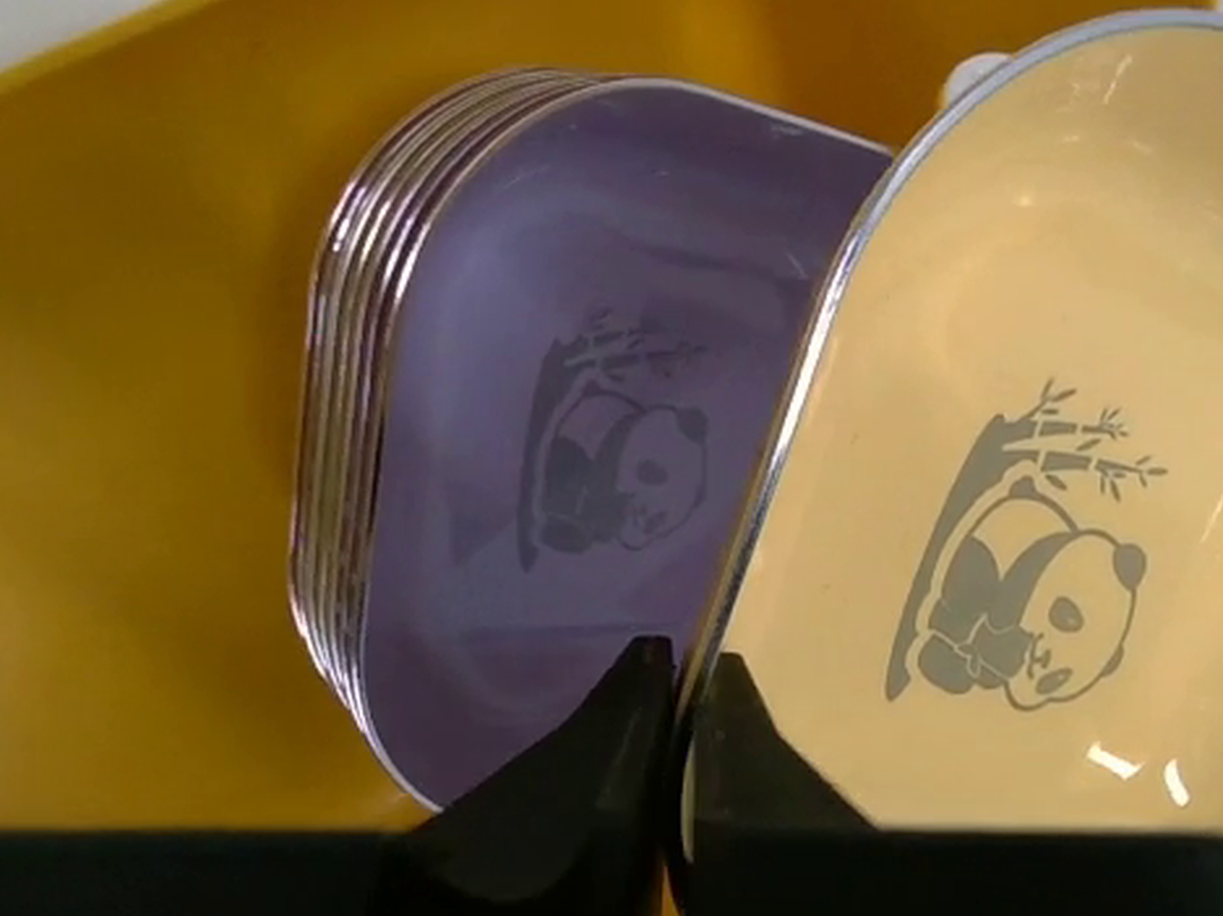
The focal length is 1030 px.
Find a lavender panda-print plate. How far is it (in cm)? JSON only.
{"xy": [611, 280], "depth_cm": 20.2}
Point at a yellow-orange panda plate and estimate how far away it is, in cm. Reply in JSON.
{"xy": [1156, 518], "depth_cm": 17.1}
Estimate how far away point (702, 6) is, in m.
0.236
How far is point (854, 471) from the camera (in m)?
0.149
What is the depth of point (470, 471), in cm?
20.2
